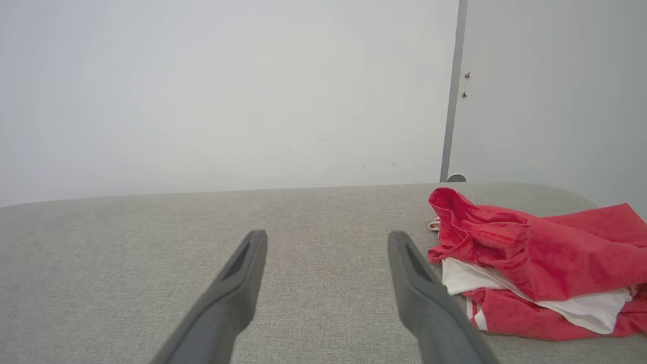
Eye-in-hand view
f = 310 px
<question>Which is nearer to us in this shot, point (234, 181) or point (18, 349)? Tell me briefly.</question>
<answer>It looks like point (18, 349) is nearer.</answer>
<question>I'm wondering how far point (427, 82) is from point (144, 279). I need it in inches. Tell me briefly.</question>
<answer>Estimated: 22.1 inches.</answer>
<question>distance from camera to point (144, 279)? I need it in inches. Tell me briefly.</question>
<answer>Its depth is about 12.5 inches.</answer>
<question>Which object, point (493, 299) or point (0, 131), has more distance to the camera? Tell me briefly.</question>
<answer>Point (0, 131) sits farther back.</answer>
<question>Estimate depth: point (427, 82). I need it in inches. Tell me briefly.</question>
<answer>It's 23.4 inches away.</answer>
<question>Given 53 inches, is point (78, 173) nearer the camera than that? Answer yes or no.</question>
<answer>yes</answer>
